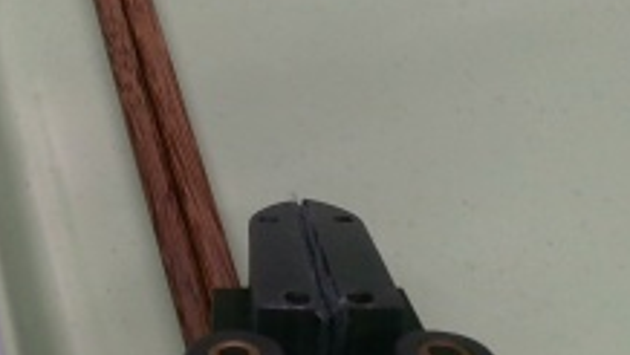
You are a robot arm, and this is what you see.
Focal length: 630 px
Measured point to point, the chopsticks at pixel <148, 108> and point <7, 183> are 3.3 centimeters apart.
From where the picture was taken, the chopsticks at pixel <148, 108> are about 13.3 centimeters away.
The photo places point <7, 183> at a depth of 12.1 centimeters.
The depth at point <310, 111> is 13.9 centimeters.
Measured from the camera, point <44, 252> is 11.7 centimeters away.
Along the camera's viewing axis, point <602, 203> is 13.1 centimeters out.
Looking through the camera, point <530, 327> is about 11.6 centimeters away.
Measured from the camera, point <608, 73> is 14.8 centimeters away.
